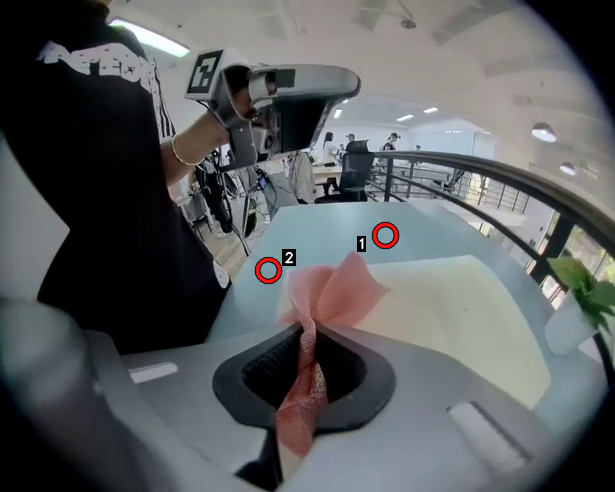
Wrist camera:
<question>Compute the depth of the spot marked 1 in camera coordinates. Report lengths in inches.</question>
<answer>Approximately 15.1 in.</answer>
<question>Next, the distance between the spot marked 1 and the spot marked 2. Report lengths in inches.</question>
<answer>Roughly 13.0 in.</answer>
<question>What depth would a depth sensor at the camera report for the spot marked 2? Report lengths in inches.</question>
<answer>It's roughly 12.1 in from the lens.</answer>
